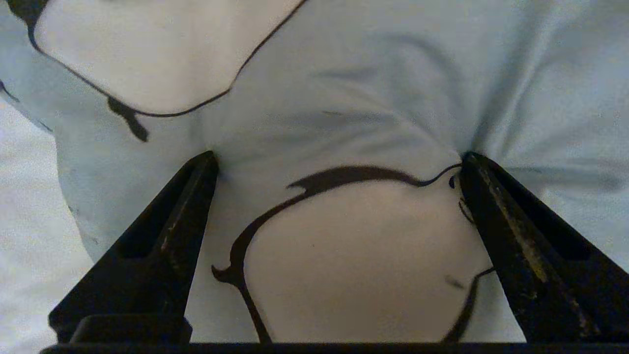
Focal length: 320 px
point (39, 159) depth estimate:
27.8 cm
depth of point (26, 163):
27.5 cm
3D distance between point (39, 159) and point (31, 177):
1.7 cm
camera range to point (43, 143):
28.1 cm
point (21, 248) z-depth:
25.8 cm
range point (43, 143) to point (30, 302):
13.4 cm
